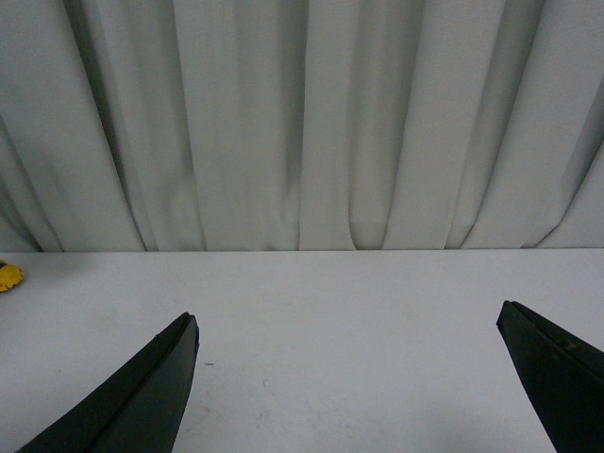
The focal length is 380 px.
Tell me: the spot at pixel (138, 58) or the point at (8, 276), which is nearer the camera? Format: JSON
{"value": "spot at pixel (138, 58)"}
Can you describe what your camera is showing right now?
My two dark gripper fingers are over a mostly empty white surface, with a pale grey curtain behind it and a small yellow and dark item partly visible at the left edge.
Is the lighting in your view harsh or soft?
Fairly soft and even
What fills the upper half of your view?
A pale grey pleated curtain
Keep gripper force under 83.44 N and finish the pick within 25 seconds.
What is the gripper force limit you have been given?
83.44 N
